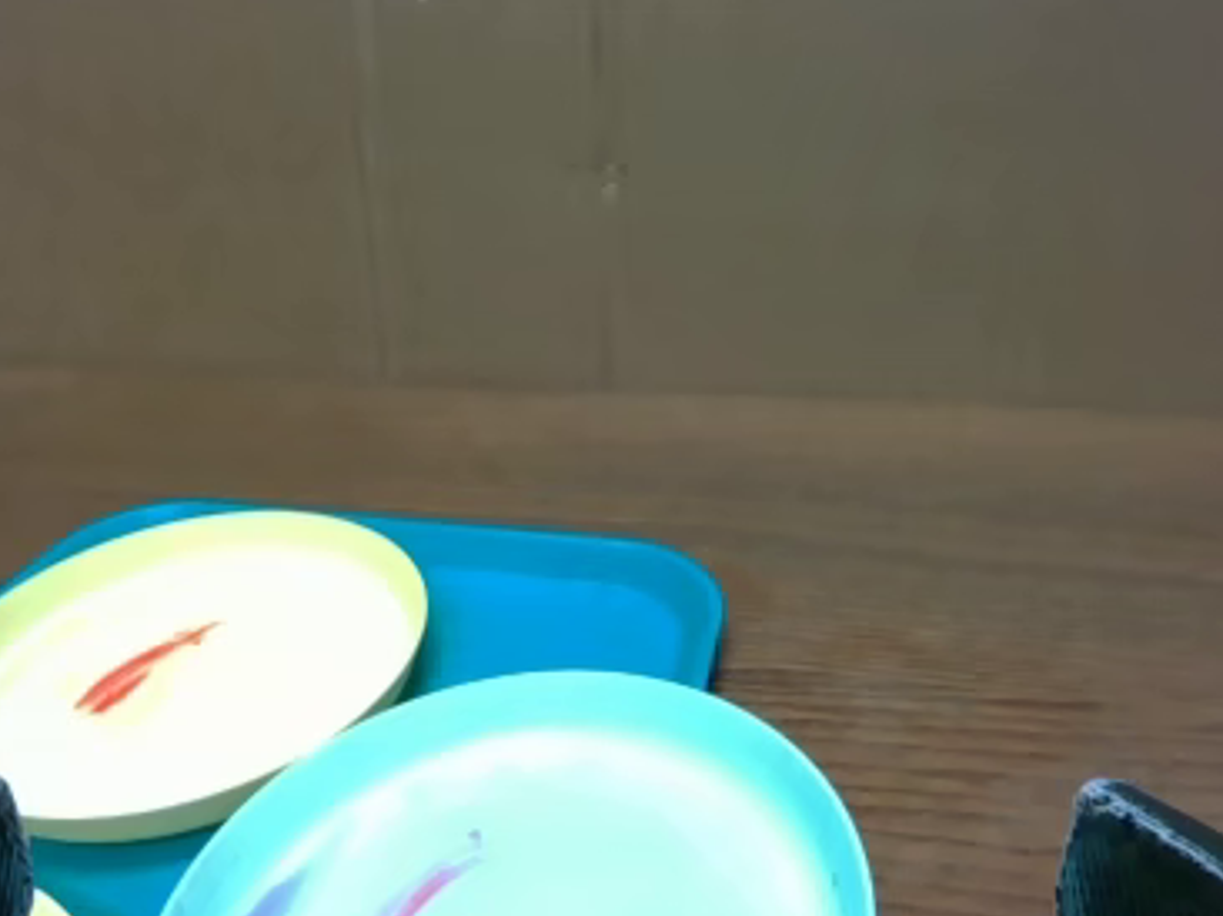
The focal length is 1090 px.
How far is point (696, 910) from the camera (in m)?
0.288
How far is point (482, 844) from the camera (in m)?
0.319
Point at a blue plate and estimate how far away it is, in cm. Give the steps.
Location: (553, 864)
Edge pixels: (198, 859), (863, 859)
Size in the image = 863 - 198 = 665 px
Real size ≈ 18.0 cm
Distance = focal length × real size / size in the image = 1090 × 18.0 / 665 = 29.5 cm
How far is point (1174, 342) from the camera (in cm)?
54.5
